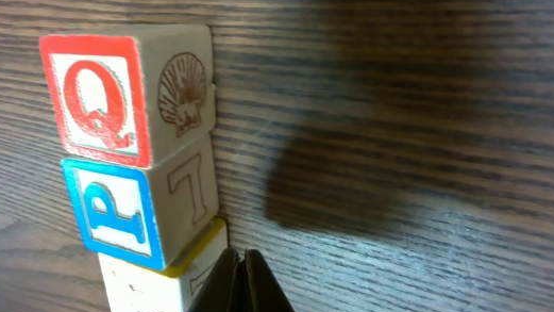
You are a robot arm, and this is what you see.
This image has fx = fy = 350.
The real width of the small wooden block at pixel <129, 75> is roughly four centimetres.
